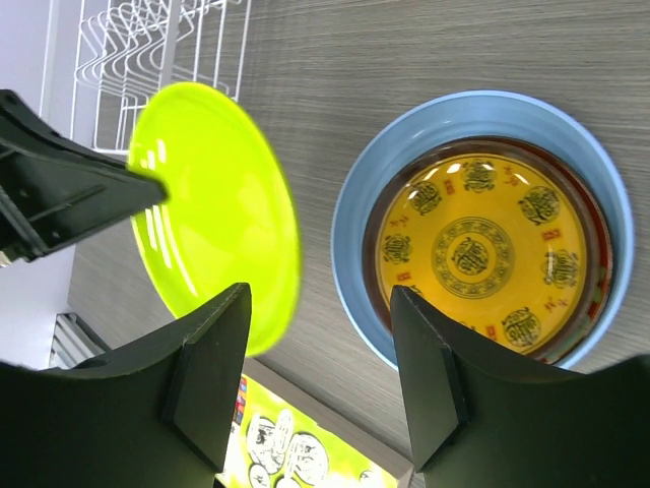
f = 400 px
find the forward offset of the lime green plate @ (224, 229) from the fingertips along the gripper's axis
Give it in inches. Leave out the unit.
2.9
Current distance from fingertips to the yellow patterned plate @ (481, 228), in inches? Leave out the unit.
6.1
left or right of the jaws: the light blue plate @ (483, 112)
right
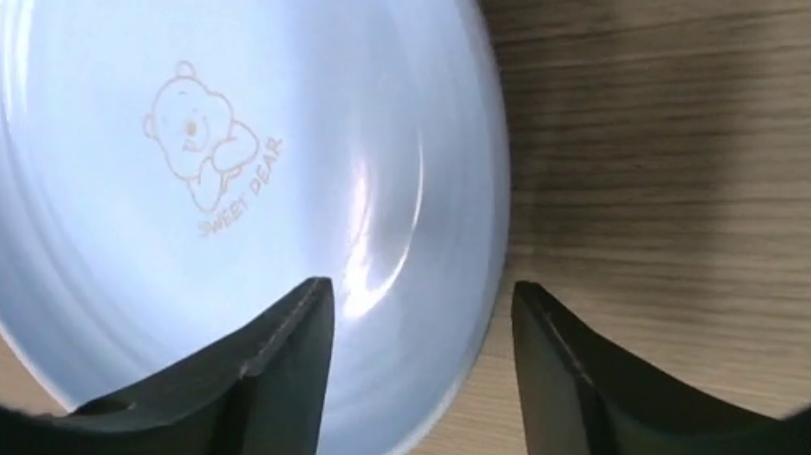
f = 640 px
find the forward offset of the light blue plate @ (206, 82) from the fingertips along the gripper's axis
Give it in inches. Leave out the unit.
2.2
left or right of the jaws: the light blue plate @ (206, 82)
left
